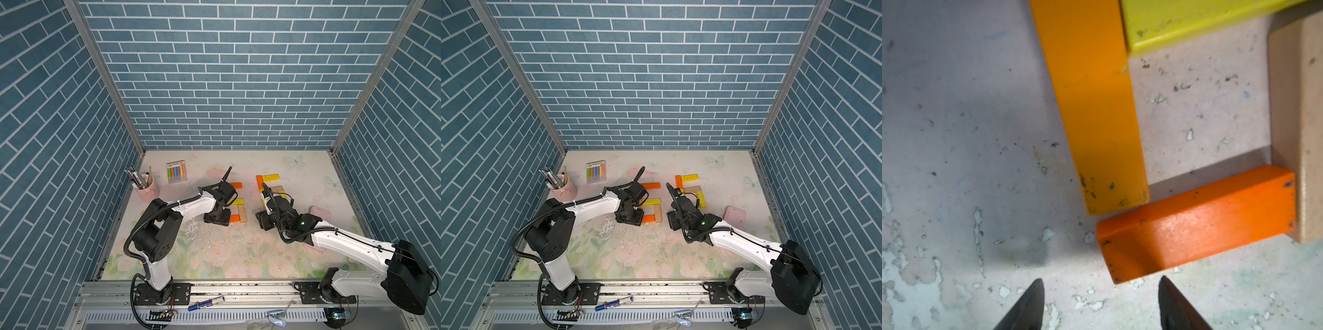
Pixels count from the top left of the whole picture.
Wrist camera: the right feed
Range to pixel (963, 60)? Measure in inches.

Close to 3.0 in.

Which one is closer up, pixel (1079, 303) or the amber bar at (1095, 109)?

Pretty sure it's the amber bar at (1095, 109).

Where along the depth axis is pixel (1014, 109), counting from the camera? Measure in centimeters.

I'd say 8.1 cm.

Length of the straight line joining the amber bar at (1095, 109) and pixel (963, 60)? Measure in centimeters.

Best guess: 5.7 cm.

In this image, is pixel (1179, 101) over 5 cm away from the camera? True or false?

True

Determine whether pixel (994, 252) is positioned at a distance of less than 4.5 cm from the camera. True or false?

False

